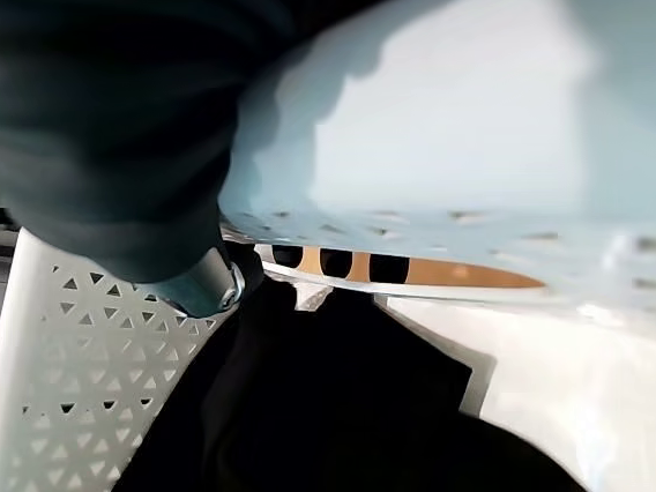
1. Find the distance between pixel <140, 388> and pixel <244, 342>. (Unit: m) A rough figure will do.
Straight line: 0.06 m.
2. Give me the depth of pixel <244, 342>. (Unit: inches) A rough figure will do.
8 in, roughly.
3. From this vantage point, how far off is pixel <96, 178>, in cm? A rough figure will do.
Somewhere near 5 cm.
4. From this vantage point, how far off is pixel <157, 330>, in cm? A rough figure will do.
18 cm from the camera.
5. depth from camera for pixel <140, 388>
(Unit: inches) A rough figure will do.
7 in from the camera.
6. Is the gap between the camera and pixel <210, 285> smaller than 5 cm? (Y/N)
N
